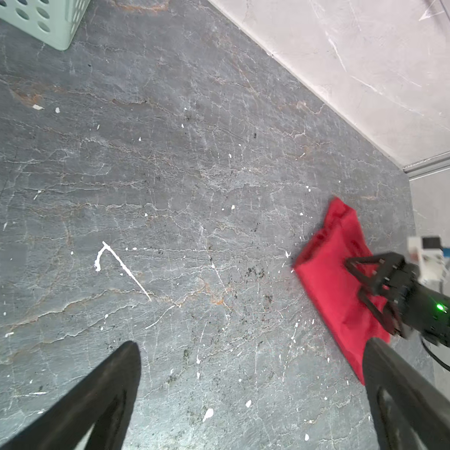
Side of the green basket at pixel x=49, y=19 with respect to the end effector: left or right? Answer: left
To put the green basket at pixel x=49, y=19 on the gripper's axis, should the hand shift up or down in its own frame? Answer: up
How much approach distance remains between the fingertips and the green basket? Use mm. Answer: 201mm
